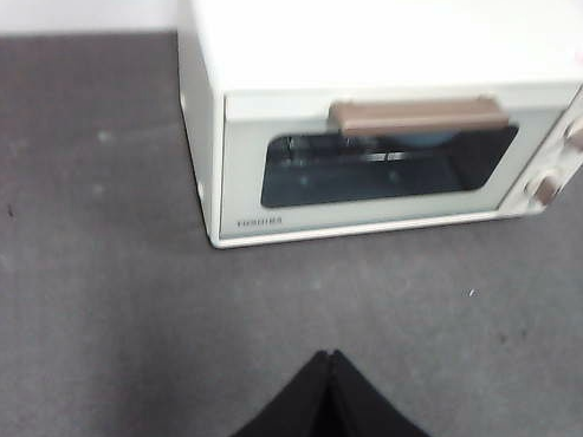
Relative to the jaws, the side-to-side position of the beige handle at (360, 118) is 0.021 meters right.
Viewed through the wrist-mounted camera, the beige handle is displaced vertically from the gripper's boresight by 0.033 meters up.
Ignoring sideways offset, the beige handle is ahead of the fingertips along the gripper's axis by 0.283 meters.
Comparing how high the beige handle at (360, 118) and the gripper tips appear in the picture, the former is higher.
